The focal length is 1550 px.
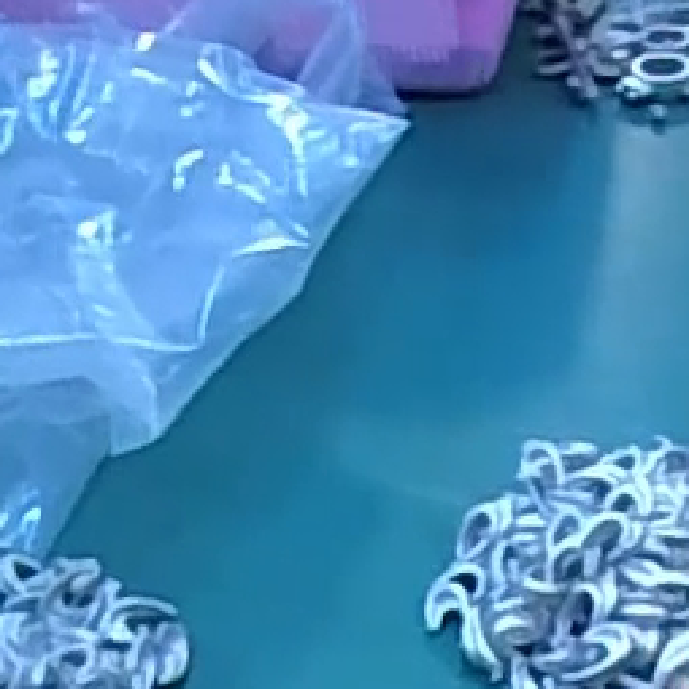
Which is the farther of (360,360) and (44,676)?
(360,360)

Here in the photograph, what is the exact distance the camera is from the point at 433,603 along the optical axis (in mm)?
405

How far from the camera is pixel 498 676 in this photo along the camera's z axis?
38.3cm

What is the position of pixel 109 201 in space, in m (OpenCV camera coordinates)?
(-0.076, -0.046, 0.506)

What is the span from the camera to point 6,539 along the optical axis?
0.44m

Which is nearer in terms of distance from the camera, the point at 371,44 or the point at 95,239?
the point at 95,239

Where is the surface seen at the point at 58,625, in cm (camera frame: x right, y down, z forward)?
(-7.2, 7.1, 40.7)

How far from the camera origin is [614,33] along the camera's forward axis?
669mm

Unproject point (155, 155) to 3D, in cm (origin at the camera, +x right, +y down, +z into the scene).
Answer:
(-6.2, -6.2, 51.2)

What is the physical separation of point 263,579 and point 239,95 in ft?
0.56

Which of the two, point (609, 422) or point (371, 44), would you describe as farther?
point (371, 44)

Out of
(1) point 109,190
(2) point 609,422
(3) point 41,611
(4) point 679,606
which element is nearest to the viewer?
(4) point 679,606

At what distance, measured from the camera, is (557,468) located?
0.42 meters

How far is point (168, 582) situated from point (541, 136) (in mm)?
268

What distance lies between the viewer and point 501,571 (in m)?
0.41

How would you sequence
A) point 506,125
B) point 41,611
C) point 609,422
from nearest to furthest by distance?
1. point 41,611
2. point 609,422
3. point 506,125

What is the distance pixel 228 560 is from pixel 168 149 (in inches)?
5.84

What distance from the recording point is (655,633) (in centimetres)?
37.5

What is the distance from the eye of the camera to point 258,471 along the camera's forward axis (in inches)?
18.01

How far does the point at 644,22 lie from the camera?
2.222 ft

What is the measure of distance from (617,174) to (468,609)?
0.24 meters

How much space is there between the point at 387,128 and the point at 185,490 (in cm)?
14.2

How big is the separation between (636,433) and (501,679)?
3.90 inches
